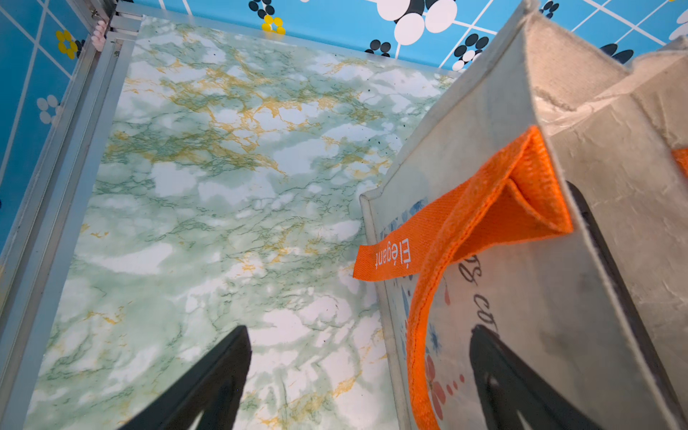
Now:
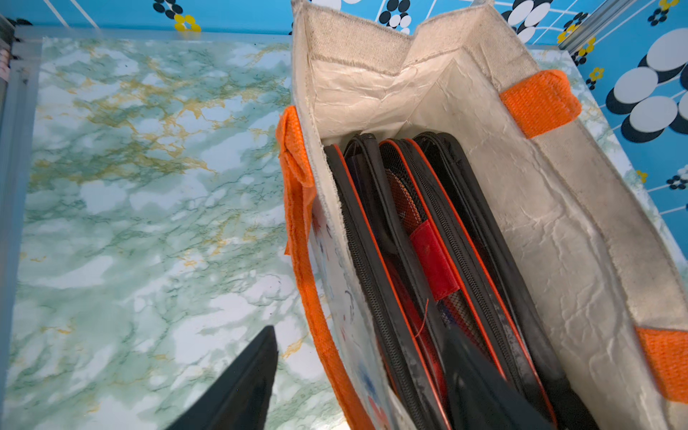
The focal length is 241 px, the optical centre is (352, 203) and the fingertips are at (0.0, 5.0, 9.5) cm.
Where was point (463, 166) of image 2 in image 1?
[590, 220]
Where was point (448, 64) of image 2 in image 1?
[601, 109]
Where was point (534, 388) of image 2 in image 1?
out of view
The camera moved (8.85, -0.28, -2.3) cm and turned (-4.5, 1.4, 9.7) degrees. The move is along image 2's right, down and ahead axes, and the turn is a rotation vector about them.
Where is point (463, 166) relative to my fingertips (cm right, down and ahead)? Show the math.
Match in image 1: (590, 220)
Lens distortion: small
Corrected for the turn = (590, 220) rotated by (4.5, -1.4, -9.7) degrees = (577, 162)
Disparity in x = 577 - 463 = 114 px
Pixels from centre = 577 - 352 = 225 px
Depth = (focal length * move right - pixels from centre * move ahead) / disparity = (241 * 8.85 - 225 * (-2.3)) / 114 = (2132.85 - (-517.5)) / 114 = 2650.35 / 114 = 23.2 cm
Right of the camera ≈ 10.6 cm
Down from the camera ≈ -3.3 cm
From the fingertips = (right, down, depth) - fingertips = (10.6, -3.3, 23.2) - (0.0, 5.0, 9.5) = (10.6, -8.3, 13.7) cm
Is that point where the fingertips would close? no
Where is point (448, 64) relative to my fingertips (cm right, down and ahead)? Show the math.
Match in image 1: (601, 109)
Lens distortion: small
Corrected for the turn = (601, 109) rotated by (4.5, -1.4, -9.7) degrees = (578, 48)
Disparity in x = 578 - 448 = 130 px
Pixels from centre = 578 - 352 = 226 px
Depth = (focal length * move right - pixels from centre * move ahead) / disparity = (241 * 8.85 - 226 * (-2.3)) / 130 = (2132.85 - (-519.8)) / 130 = 2652.65 / 130 = 20.4 cm
Right of the camera ≈ 8.1 cm
Down from the camera ≈ -11.0 cm
From the fingertips = (right, down, depth) - fingertips = (8.1, -11.0, 20.4) - (0.0, 5.0, 9.5) = (8.1, -16.0, 10.9) cm
Is that point where the fingertips would close? no
